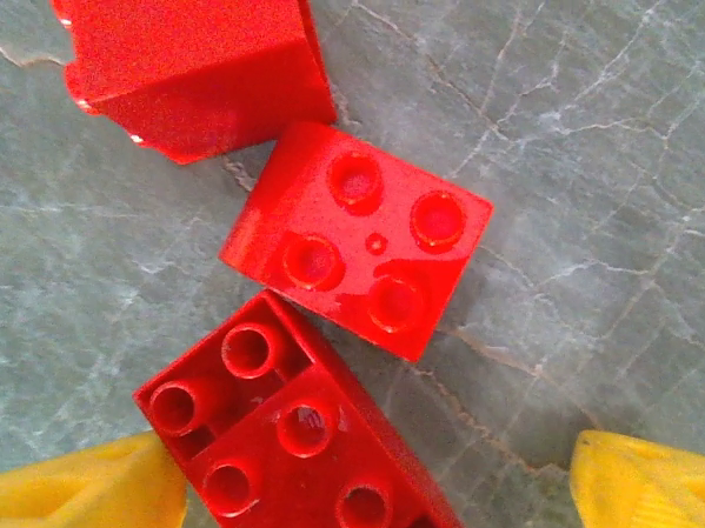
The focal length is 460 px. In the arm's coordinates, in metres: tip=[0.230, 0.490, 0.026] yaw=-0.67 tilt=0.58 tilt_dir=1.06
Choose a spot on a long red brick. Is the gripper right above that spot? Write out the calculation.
Long red brick: pixel (306, 459)
Spot straight below the gripper: (383, 451)
Offset right in the image ~ -0.011 m
Offset up in the image ~ 0.003 m
Image right, in the arm's axes = (cos(yaw), sin(yaw)) = (cos(-0.67), sin(-0.67)) = (0.784, -0.621)
Image up, in the arm's axes = (-sin(yaw), cos(yaw)) = (0.621, 0.784)
Move = offset right * image right + offset up * image up = -0.011 * (0.784, -0.621) + 0.003 * (0.621, 0.784) = (-0.007, 0.009) m
Goal = tip + move = (0.230, 0.490) + (-0.007, 0.009) = (0.223, 0.499) m
Length of the move = sqrt((-0.007)**2 + 0.009**2) = 0.011 m
Lined up (within 0.02 m)? 0.011 < 0.02, so yes
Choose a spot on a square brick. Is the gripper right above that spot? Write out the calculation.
Square brick: pixel (359, 241)
Spot straight below the gripper: (383, 451)
Offset right in the image ~ -0.002 m
Offset up in the image ~ 0.040 m
Image right, in the arm's axes = (cos(yaw), sin(yaw)) = (cos(-0.67), sin(-0.67)) = (0.784, -0.621)
Image up, in the arm's axes = (-sin(yaw), cos(yaw)) = (0.621, 0.784)
Move = offset right * image right + offset up * image up = -0.002 * (0.784, -0.621) + 0.040 * (0.621, 0.784) = (0.023, 0.033) m
Goal = tip + move = (0.230, 0.490) + (0.023, 0.033) = (0.253, 0.523) m
Length of the move = sqrt(0.023**2 + 0.033**2) = 0.040 m
Lined up (within 0.02 m)? 0.040 >= 0.02, so no
